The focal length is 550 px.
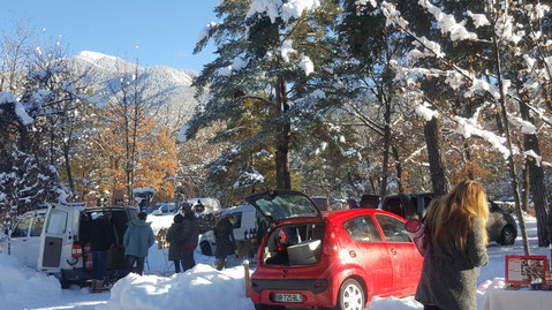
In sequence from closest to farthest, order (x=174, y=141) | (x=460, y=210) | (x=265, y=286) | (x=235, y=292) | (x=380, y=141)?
(x=460, y=210) < (x=265, y=286) < (x=235, y=292) < (x=380, y=141) < (x=174, y=141)

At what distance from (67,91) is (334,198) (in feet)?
86.0

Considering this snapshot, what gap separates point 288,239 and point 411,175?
30194mm

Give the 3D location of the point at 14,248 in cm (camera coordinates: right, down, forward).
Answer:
(-701, 251, 1487)

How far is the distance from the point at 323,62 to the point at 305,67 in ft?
11.4

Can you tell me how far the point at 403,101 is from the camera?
22.7m

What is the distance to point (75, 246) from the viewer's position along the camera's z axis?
13.4 m

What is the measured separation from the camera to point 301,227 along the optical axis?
930 centimetres

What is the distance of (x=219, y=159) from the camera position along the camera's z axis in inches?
1107

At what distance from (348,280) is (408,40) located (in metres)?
13.0

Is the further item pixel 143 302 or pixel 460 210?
pixel 143 302

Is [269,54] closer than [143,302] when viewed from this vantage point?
No

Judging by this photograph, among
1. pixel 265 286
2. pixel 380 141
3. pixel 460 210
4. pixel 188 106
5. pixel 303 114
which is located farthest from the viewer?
pixel 188 106

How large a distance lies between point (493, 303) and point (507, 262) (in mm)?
408

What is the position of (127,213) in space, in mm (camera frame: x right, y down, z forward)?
(-4032, 1599, 14984)

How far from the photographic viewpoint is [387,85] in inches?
803

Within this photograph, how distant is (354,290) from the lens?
7.90m

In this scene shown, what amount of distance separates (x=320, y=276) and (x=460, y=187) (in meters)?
3.79

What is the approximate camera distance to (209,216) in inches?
1034

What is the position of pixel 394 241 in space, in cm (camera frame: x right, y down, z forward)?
(189, 137, 863)

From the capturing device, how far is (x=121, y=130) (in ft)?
140

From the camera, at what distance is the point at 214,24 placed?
23.9 metres

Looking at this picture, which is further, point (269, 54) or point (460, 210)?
point (269, 54)
